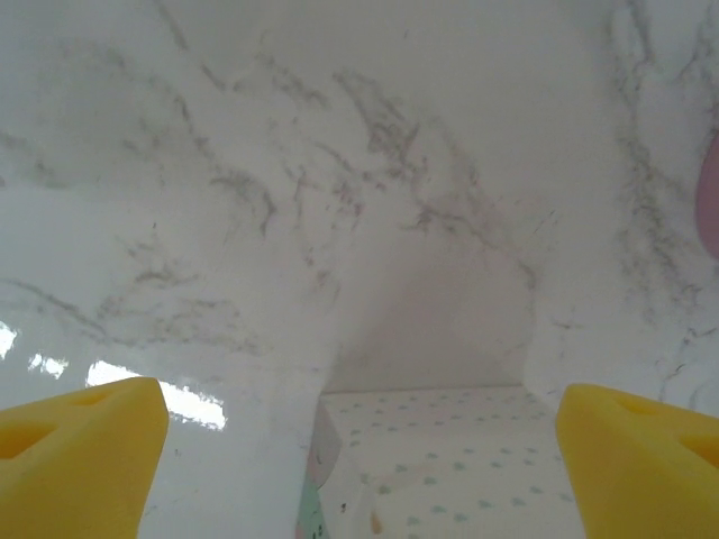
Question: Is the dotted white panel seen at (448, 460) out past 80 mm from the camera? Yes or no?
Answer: yes

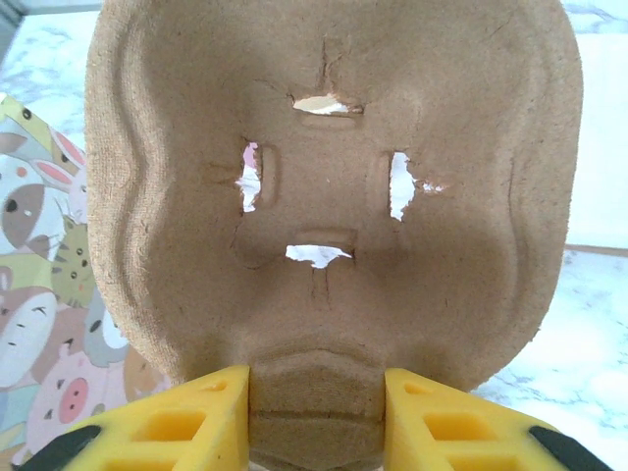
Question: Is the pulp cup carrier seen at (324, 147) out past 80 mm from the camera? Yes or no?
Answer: yes

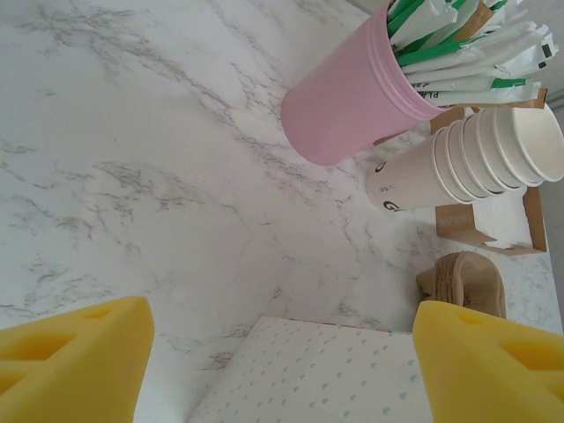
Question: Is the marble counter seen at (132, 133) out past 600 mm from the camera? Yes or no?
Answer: no

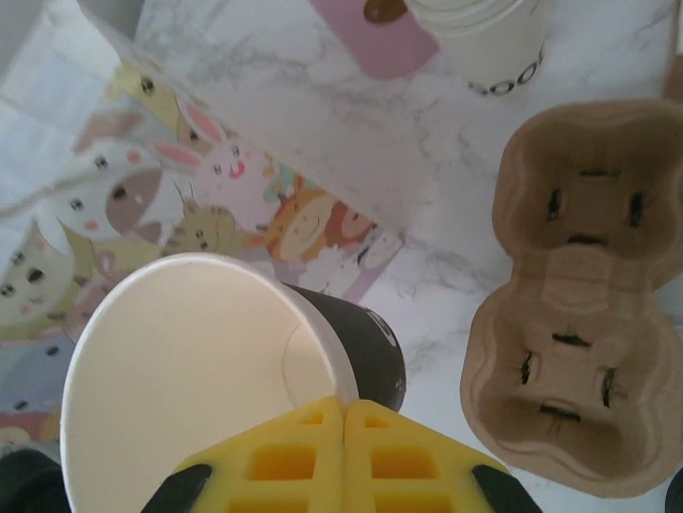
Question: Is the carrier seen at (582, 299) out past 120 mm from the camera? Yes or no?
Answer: yes

